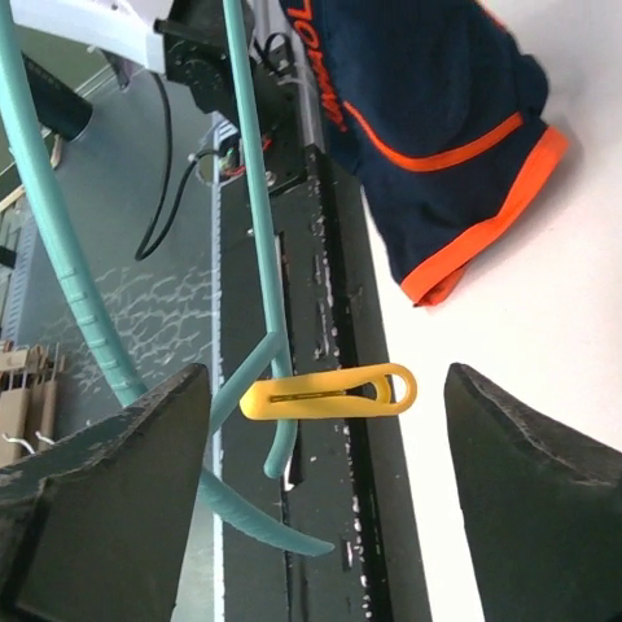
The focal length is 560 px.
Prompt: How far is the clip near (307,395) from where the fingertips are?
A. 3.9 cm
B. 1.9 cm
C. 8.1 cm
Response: B

